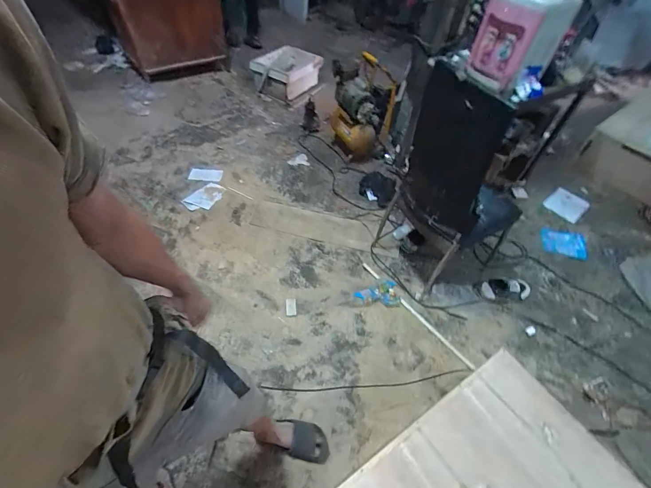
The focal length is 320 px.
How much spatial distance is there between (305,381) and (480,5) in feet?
6.046

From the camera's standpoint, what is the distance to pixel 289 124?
8.396 feet

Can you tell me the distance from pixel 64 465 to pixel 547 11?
68.10 inches

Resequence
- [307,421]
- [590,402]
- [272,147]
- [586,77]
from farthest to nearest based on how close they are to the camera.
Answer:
1. [272,147]
2. [586,77]
3. [590,402]
4. [307,421]

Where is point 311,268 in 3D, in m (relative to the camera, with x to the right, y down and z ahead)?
(-0.070, 0.126, 1.664)

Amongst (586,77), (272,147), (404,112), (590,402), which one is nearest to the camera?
(590,402)

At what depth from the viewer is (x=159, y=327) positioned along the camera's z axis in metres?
0.438

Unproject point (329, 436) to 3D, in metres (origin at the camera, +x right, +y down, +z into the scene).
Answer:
(0.014, 0.717, 1.192)

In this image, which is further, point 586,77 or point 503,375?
point 586,77

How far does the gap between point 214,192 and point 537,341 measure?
191.8cm

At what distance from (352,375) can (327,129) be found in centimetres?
178.8

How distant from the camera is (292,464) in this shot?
1129 mm

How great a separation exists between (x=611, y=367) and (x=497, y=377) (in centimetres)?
79.3

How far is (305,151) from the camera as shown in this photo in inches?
93.88

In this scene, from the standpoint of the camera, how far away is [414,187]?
1.438 metres

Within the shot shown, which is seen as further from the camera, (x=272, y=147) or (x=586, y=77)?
(x=272, y=147)

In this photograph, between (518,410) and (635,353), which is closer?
(518,410)

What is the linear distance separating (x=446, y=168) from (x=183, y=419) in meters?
1.311

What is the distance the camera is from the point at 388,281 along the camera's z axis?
1616 mm

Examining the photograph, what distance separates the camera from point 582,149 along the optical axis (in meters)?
2.140

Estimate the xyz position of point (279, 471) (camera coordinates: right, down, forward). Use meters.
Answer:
(-0.159, 0.780, 1.100)

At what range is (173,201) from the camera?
6.359 ft

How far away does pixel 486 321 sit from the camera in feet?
4.973
